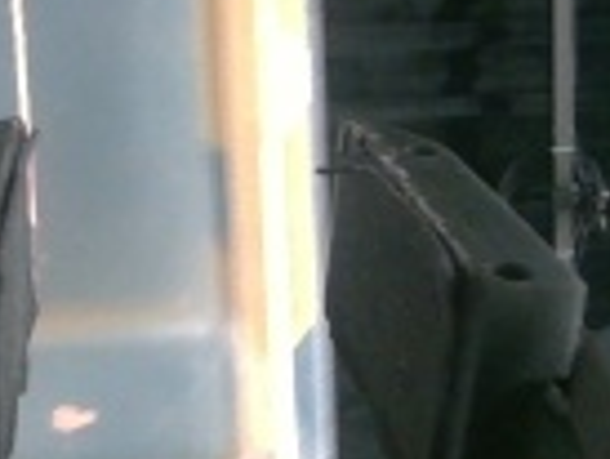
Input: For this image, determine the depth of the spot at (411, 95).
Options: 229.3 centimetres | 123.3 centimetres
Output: 229.3 centimetres
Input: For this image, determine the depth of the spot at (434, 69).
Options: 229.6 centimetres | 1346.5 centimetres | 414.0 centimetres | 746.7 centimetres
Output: 229.6 centimetres
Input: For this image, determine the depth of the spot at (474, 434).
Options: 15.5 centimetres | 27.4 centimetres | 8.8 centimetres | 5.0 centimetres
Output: 8.8 centimetres
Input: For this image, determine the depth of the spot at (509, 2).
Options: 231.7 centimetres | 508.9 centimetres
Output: 231.7 centimetres
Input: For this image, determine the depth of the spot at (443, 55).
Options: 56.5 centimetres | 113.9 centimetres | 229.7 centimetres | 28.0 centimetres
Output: 229.7 centimetres
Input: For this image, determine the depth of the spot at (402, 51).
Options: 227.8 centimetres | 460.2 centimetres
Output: 227.8 centimetres
